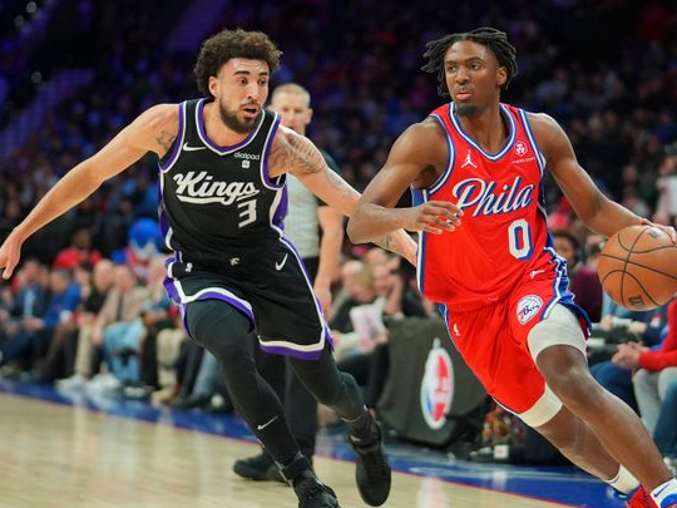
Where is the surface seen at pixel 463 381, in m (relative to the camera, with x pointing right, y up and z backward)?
(0.84, -0.86, -9.28)

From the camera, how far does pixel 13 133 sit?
2522 cm

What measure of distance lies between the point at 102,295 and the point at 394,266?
19.5 ft

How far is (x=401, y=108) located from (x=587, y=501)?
1430 cm

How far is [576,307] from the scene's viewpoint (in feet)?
16.4

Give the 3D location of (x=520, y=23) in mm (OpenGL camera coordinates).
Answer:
(2885, 3648, -21851)

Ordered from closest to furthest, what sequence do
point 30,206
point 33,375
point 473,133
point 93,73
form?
point 473,133 → point 33,375 → point 30,206 → point 93,73

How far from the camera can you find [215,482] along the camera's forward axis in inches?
286

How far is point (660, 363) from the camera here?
804cm

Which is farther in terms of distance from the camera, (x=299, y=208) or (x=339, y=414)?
(x=299, y=208)

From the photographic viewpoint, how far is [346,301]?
11.3m

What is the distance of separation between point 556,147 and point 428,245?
61 centimetres

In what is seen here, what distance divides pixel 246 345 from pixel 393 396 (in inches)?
192

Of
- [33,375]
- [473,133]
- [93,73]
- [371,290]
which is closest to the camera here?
[473,133]

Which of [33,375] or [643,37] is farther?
[643,37]

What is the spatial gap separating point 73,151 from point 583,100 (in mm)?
8734

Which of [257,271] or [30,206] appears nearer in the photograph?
[257,271]

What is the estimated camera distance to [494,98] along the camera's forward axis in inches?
206

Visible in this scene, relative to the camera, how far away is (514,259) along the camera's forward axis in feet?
16.8

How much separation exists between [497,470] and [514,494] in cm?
123

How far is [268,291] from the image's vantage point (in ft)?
18.7

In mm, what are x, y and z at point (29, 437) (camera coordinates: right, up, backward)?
(-2085, -1236, -9369)

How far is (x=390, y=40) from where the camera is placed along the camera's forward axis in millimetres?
22670
